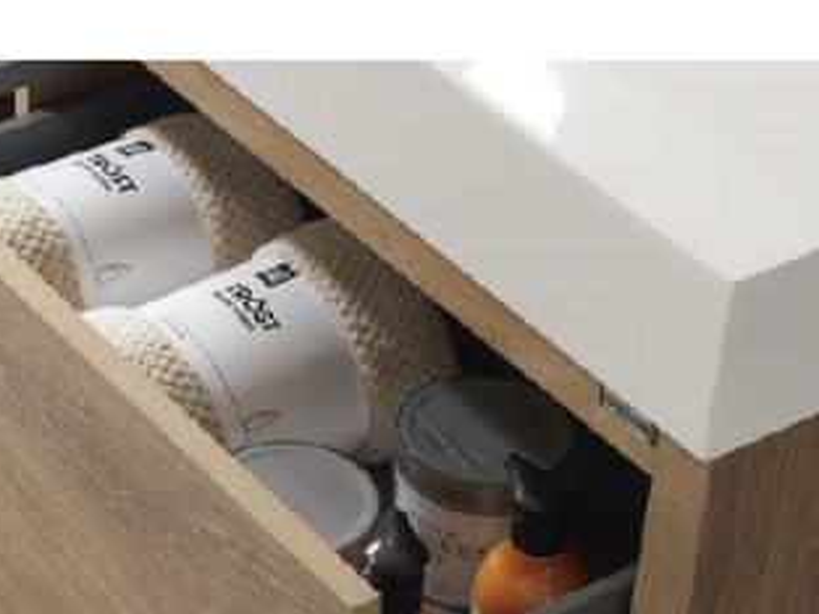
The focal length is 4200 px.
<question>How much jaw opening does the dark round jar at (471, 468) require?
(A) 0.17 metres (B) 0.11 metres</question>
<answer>(B) 0.11 metres</answer>
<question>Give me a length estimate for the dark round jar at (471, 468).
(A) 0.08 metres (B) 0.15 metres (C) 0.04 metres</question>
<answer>(B) 0.15 metres</answer>
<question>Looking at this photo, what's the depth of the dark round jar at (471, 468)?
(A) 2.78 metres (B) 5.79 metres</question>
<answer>(A) 2.78 metres</answer>
